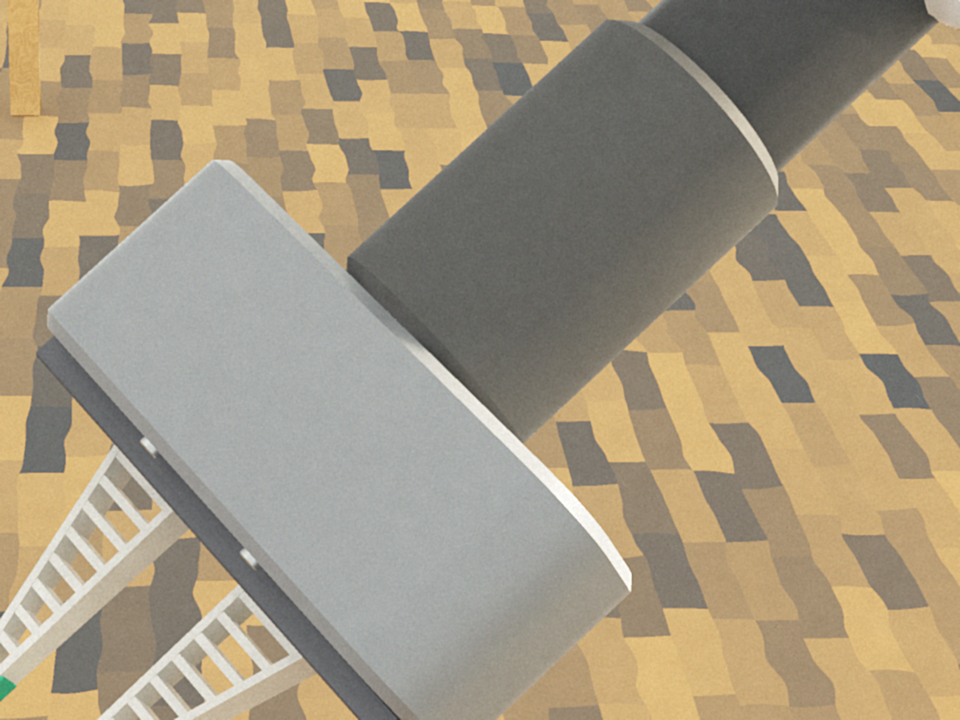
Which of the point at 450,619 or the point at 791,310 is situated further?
the point at 791,310

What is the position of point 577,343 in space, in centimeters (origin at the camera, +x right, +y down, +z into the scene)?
(1.9, -0.3, 46.8)

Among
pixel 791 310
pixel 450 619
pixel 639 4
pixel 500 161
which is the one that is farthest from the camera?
pixel 639 4

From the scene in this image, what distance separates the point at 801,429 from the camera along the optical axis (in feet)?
9.716

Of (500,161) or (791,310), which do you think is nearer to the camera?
(500,161)

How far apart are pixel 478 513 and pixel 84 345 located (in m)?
0.094

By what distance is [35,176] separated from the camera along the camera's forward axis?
140.19 inches

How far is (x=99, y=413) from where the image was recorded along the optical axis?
487 millimetres

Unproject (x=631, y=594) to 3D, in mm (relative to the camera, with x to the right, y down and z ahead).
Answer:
(164, 253, 2586)

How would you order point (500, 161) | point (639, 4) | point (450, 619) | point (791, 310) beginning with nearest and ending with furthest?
point (450, 619) → point (500, 161) → point (791, 310) → point (639, 4)

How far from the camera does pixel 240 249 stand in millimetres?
478

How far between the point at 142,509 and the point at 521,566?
7.512ft

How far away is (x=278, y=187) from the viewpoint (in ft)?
11.735

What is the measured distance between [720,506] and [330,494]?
2349 millimetres

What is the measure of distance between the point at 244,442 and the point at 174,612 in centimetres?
207.5

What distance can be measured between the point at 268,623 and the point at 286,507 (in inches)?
1.08

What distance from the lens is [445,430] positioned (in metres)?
0.448

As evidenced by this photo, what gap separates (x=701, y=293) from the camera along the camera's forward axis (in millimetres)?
3316

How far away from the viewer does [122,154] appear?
12.011 feet

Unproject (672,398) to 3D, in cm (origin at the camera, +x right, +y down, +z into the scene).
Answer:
(24.3, 4.9, 301.8)

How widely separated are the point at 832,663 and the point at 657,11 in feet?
6.769

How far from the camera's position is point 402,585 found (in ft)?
1.433

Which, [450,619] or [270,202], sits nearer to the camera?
[450,619]
